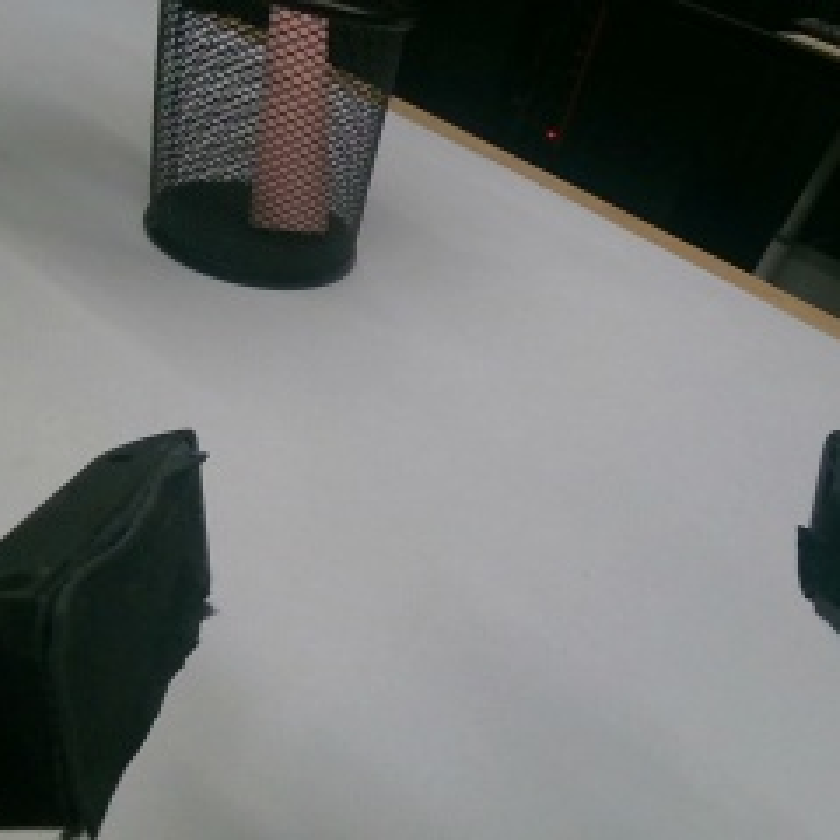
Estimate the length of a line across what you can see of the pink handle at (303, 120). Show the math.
Actual size: about 2.2 cm
Endpoints: (260, 120), (327, 120)
Size in pixels = 327 - 260 = 67 px
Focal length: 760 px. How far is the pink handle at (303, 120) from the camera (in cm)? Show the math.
Distance from the camera = focal length * actual size / size in pixels = 760 * 2.2 / 67 = 25.0 cm
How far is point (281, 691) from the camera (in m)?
0.154
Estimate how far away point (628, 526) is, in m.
0.226
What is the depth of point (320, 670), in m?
0.160
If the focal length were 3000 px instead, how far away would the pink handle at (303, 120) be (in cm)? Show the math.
Distance from the camera = focal length * actual size / size in pixels = 3000 * 2.2 / 67 = 98.5 cm
